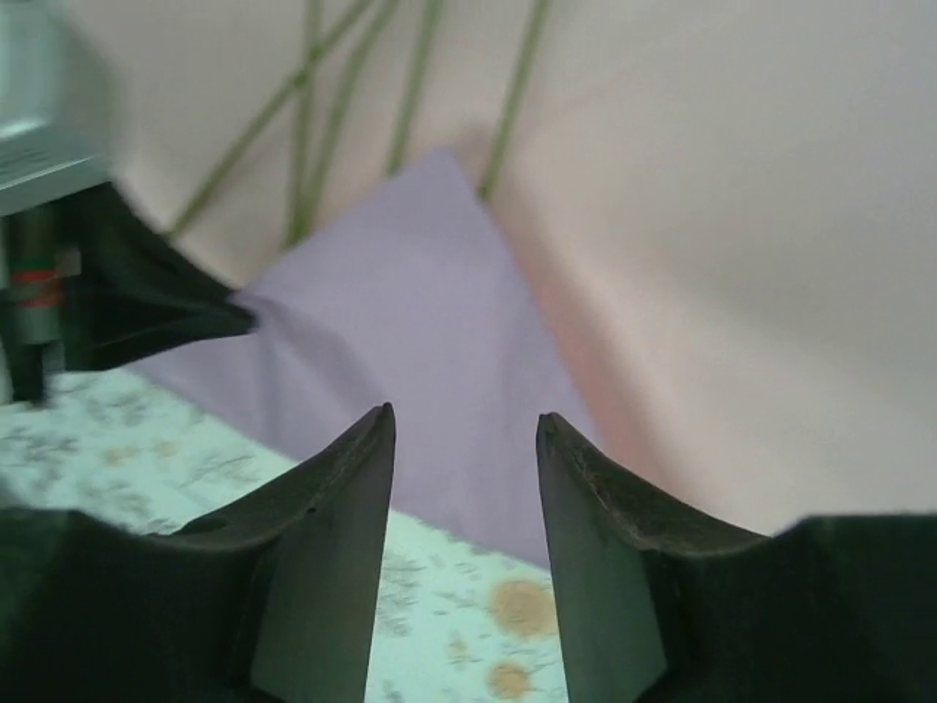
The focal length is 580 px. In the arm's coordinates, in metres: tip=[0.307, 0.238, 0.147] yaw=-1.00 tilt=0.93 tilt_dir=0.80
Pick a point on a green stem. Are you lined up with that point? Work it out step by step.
Green stem: at (505, 120)
Spot straight below the gripper: (548, 396)
Offset right in the picture ~ -0.020 m
Offset up in the picture ~ 0.134 m
Picture right, in the arm's axes = (cos(yaw), sin(yaw)) = (cos(-1.00), sin(-1.00)) = (0.540, -0.841)
Picture up, in the arm's axes = (-sin(yaw), cos(yaw)) = (0.841, 0.540)
Move = offset right * picture right + offset up * picture up = -0.020 * (0.540, -0.841) + 0.134 * (0.841, 0.540) = (0.102, 0.089) m
Goal = tip + move = (0.307, 0.238) + (0.102, 0.089) = (0.409, 0.327) m
Length of the move = sqrt(0.102**2 + 0.089**2) = 0.135 m
Lined up (within 0.02 m)? 0.135 >= 0.02, so no
